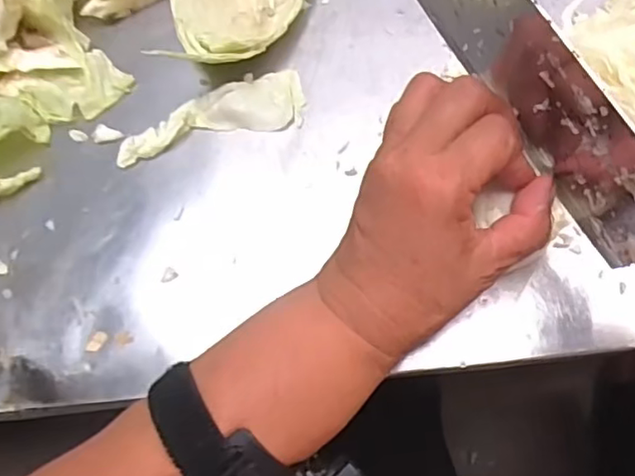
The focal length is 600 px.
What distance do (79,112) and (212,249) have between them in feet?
0.411

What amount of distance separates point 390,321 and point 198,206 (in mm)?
142

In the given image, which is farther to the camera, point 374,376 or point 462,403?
point 462,403

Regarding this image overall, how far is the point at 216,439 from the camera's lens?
25.2 cm

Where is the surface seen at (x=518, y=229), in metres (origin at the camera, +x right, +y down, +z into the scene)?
(0.091, -0.004, 0.264)

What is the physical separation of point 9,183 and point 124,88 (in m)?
0.086

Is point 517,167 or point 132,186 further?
point 132,186

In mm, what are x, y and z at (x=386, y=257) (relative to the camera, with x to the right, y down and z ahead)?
(30, 8, 257)

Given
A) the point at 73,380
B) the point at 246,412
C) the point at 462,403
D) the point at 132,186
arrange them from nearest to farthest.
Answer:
the point at 246,412 < the point at 73,380 < the point at 132,186 < the point at 462,403

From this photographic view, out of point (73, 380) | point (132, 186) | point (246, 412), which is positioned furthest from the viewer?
point (132, 186)

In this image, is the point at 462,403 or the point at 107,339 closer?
the point at 107,339

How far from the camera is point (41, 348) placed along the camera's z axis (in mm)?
328

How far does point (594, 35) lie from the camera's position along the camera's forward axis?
329 millimetres

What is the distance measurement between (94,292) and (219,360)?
0.329 ft

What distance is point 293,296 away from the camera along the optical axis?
0.294 meters

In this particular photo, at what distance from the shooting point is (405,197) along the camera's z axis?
24.5cm

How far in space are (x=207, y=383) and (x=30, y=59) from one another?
24.5 centimetres

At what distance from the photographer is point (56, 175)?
0.368m

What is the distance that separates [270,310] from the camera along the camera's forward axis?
0.962ft

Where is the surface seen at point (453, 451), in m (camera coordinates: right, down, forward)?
(0.231, 0.359, 1.026)

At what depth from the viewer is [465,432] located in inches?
40.12

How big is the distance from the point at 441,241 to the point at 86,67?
270mm

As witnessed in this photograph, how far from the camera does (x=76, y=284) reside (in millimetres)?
339
